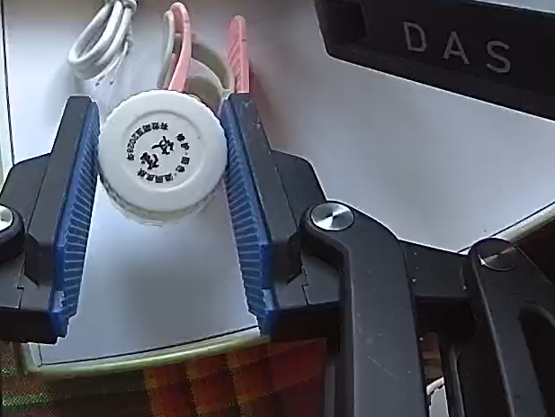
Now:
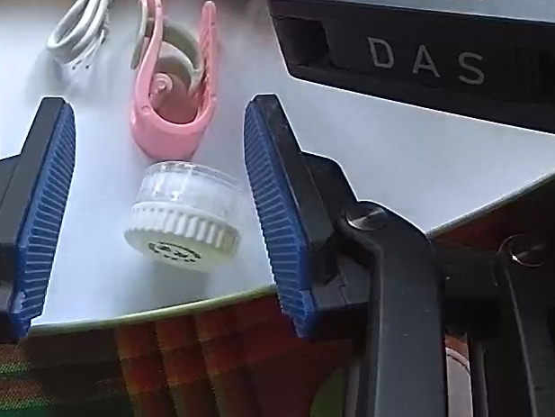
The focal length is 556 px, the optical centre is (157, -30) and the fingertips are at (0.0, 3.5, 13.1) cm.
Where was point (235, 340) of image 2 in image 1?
[265, 367]
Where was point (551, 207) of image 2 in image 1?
out of view
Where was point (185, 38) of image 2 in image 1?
[214, 55]
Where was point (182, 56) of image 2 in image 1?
[211, 74]
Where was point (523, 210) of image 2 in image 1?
out of view
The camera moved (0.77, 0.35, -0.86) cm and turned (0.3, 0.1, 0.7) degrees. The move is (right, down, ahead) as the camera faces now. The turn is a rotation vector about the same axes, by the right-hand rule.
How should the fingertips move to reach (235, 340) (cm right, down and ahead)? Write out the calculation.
Same point in image 1: (265, 367)
Lens distortion: too large to triangulate
Estimated depth: about 11.7 cm
Right of the camera: about 2.0 cm
Down from the camera: about 9.4 cm
Offset = (right, down, depth) - fingertips = (2.0, 9.4, 11.7) - (0.0, 3.5, 13.1) = (2.0, 5.9, -1.4) cm
Between the fingers? no
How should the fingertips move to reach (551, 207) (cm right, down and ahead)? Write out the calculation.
Same point in image 1: out of view, so can't triangulate
Estimated depth: about 12.8 cm
Right of the camera: about 12.2 cm
Down from the camera: about 7.3 cm
Offset = (right, down, depth) - fingertips = (12.2, 7.3, 12.8) - (0.0, 3.5, 13.1) = (12.2, 3.8, -0.3) cm
Between the fingers? no
